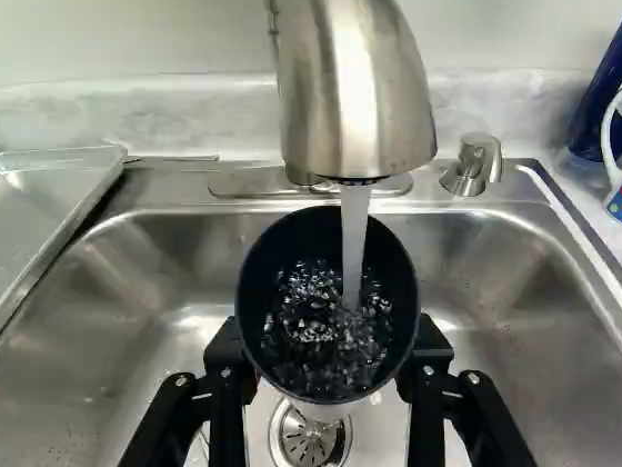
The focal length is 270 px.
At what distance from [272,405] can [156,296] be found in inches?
9.35

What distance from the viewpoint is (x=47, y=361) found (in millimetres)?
252

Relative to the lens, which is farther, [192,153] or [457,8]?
[192,153]

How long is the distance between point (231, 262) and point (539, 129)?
467mm

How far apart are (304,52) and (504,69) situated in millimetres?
376

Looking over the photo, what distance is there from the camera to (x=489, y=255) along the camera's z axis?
31.7 cm

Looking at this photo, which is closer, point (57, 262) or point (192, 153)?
point (57, 262)

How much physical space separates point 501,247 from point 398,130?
1.009 feet

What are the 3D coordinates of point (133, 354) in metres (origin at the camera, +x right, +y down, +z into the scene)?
(-0.252, 0.173, 0.375)

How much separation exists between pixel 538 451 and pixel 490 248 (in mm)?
231

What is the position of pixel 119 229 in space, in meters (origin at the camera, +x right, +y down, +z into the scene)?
(-0.234, -0.003, 0.337)

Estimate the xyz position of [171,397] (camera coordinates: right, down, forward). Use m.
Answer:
(-0.058, 0.069, 0.108)

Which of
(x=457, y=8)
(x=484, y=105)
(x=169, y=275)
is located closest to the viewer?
(x=457, y=8)

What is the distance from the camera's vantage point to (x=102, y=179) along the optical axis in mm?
344

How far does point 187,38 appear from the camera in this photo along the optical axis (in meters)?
0.342

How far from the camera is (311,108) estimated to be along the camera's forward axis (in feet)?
0.278

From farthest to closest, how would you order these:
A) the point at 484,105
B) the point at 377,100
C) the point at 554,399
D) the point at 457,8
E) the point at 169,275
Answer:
the point at 169,275
the point at 484,105
the point at 457,8
the point at 554,399
the point at 377,100

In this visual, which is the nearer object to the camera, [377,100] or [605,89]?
[377,100]

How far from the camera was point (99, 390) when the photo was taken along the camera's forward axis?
0.314 meters

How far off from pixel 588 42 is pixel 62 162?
0.712m

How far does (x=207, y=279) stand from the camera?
0.418 m

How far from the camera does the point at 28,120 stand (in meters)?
0.396

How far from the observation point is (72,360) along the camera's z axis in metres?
0.277
